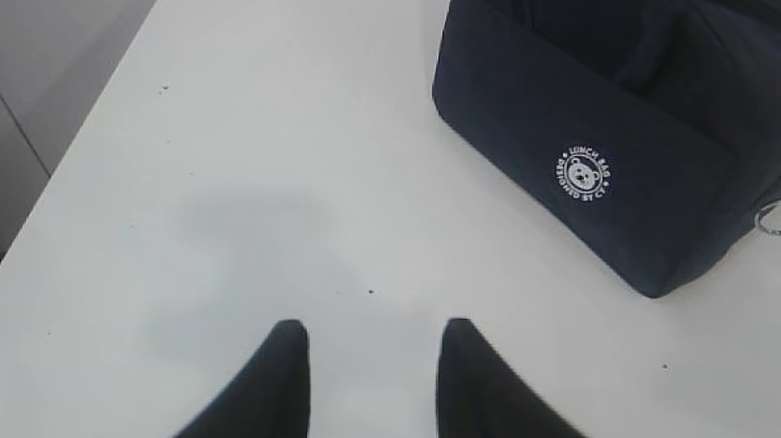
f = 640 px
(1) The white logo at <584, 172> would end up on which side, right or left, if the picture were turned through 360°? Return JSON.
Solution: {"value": "right"}
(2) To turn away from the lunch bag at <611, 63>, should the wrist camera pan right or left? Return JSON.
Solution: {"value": "left"}
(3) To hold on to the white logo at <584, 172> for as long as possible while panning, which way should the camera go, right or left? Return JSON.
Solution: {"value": "right"}
